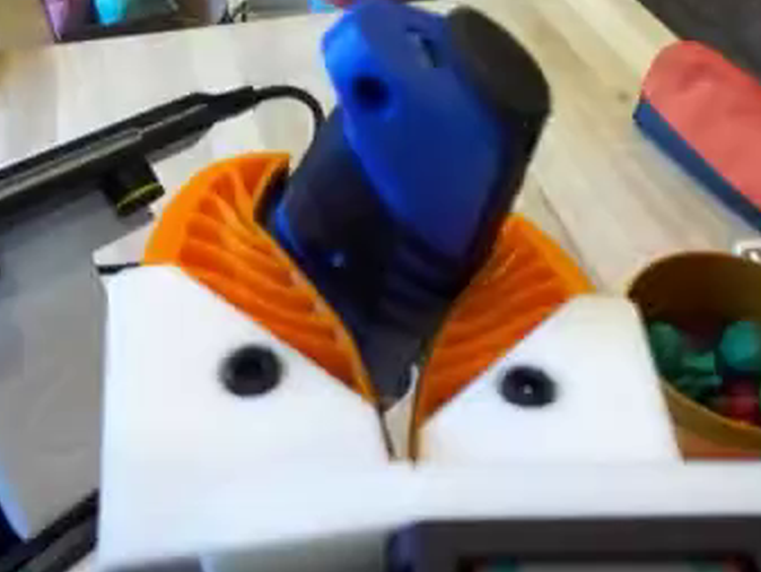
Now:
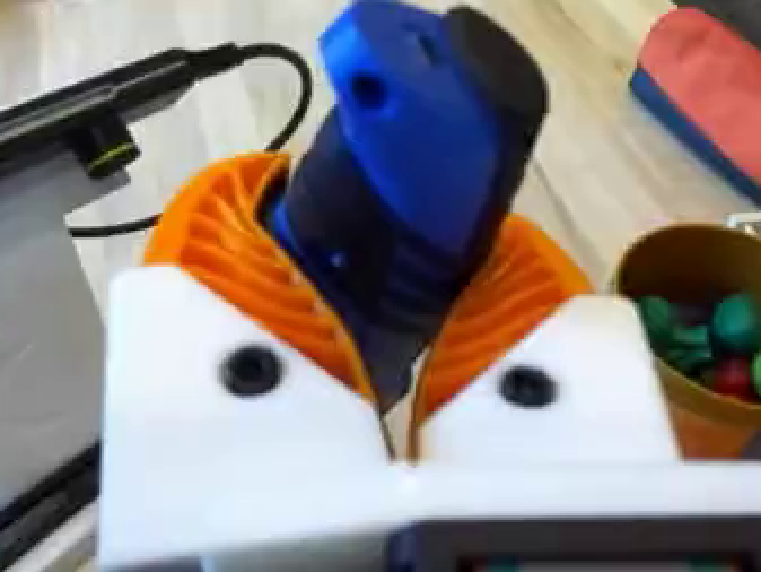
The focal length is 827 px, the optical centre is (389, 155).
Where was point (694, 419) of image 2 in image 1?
[704, 443]
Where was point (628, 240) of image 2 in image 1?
[635, 268]
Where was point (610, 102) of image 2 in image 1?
[616, 134]
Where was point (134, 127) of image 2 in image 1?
[158, 167]
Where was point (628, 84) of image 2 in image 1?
[633, 116]
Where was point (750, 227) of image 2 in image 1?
[756, 254]
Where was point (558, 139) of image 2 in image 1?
[565, 167]
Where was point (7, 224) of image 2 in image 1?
[42, 260]
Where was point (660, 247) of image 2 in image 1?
[667, 275]
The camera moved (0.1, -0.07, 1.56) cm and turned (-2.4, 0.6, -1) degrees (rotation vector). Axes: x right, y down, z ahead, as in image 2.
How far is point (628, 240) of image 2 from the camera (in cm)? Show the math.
Match in image 1: (635, 268)
Lens distortion: small
With the camera's turn undone = (635, 268) rotated by (2.4, -0.6, 1) degrees = (623, 237)
Disparity in x = 623 - 628 = -5 px, too small to triangulate
Depth by eye ≈ 66.2 cm
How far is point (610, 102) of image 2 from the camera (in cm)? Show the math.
Match in image 1: (616, 134)
Lens distortion: small
With the camera's turn undone = (616, 134) rotated by (2.4, -0.6, 1) degrees = (608, 103)
Disparity in x = 608 - 610 = -2 px, too small to triangulate
Depth by eye ≈ 79.9 cm
